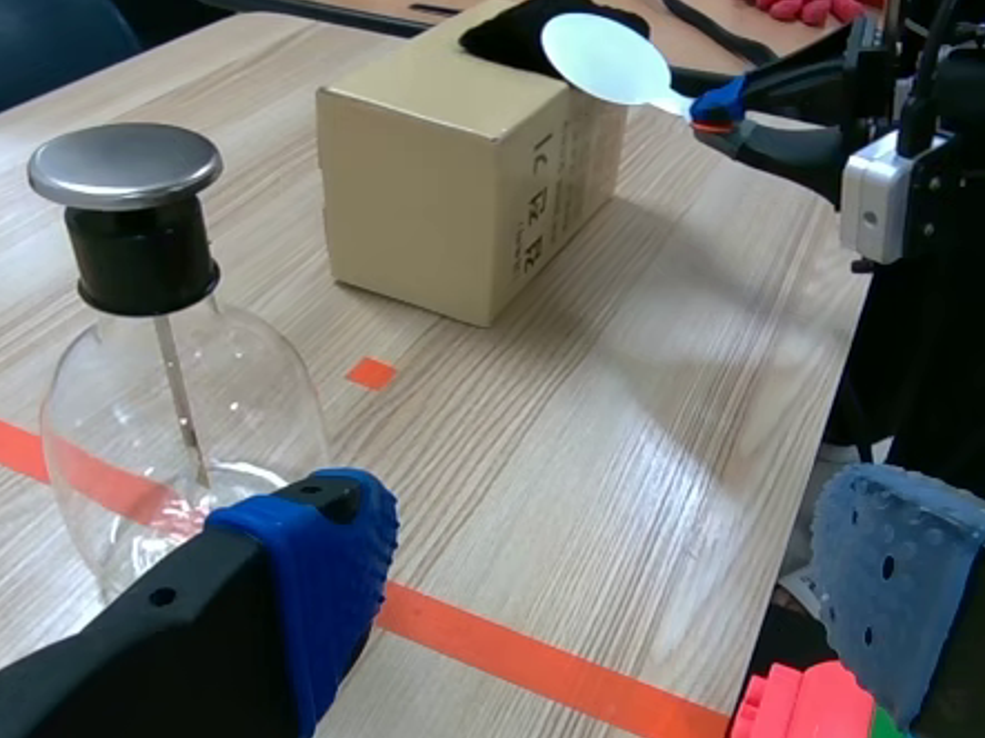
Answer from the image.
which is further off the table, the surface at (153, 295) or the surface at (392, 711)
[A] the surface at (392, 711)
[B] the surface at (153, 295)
B
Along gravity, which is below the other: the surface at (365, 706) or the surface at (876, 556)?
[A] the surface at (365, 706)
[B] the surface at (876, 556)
A
